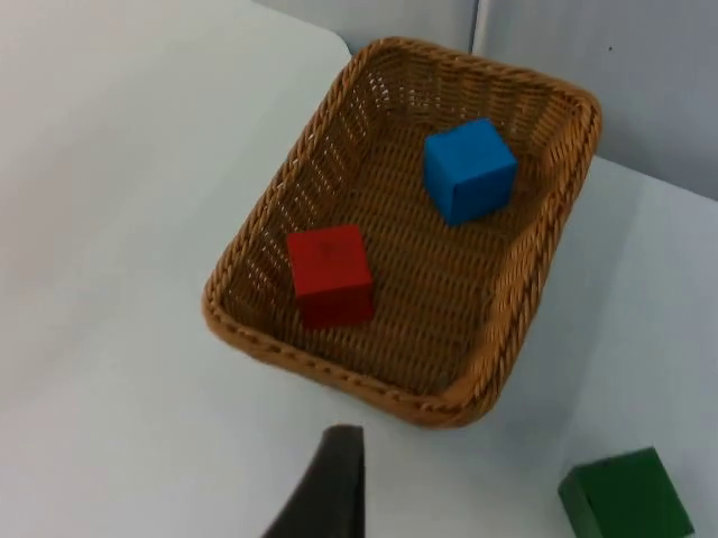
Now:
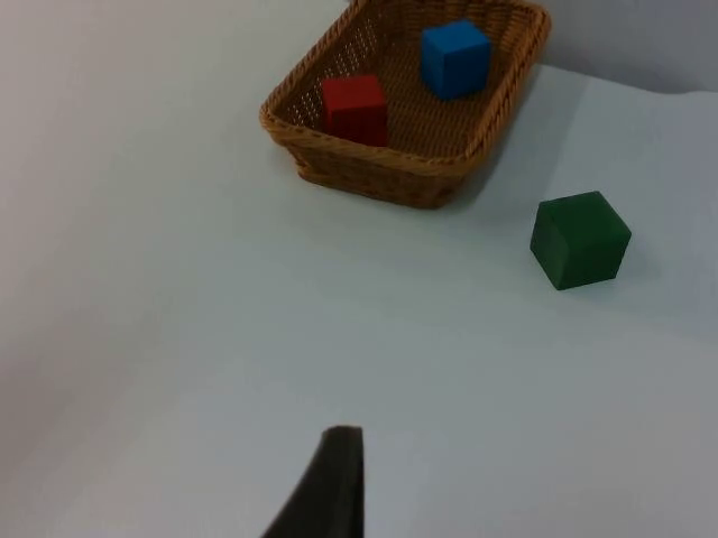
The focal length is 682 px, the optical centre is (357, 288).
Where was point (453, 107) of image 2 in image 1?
[465, 237]
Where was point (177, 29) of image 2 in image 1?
[118, 82]
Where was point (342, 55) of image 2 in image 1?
[321, 165]
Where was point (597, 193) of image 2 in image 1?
[652, 452]
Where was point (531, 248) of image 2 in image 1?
[558, 494]
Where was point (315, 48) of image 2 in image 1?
[282, 172]
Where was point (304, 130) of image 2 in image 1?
[259, 338]
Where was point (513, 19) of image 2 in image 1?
[550, 106]
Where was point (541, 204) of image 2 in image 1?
[574, 468]
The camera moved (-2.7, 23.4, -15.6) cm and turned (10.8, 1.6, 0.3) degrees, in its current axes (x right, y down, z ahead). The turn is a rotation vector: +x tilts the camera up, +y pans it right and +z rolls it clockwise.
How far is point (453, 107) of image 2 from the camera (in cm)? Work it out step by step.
Match in image 1: (465, 237)
Lens distortion: small
With the camera's turn undone = (465, 237) rotated by (-10.8, -1.6, -0.3) degrees = (446, 365)
Shift in y = 365 - 107 = 258 px
Pixels from centre = 365 - 288 = 77 px
Depth = (focal length * move down - pixels from centre * move ahead) / shift = (682 * 23.4 - 77 * (-15.6)) / 258 = (15958.8 - (-1201.2)) / 258 = 17160 / 258 = 66.5 cm
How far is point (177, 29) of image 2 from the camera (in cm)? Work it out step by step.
Match in image 1: (118, 82)
Lens distortion: small
With the camera's turn undone = (118, 82) rotated by (-10.8, -1.6, -0.3) degrees = (105, 216)
Shift in y = 216 - 29 = 187 px
Pixels from centre = 216 - 288 = -72 px
Depth = (focal length * move down - pixels from centre * move ahead) / shift = (682 * 23.4 - (-72) * (-15.6)) / 187 = (15958.8 - 1123.2) / 187 = 14835.6 / 187 = 79.3 cm
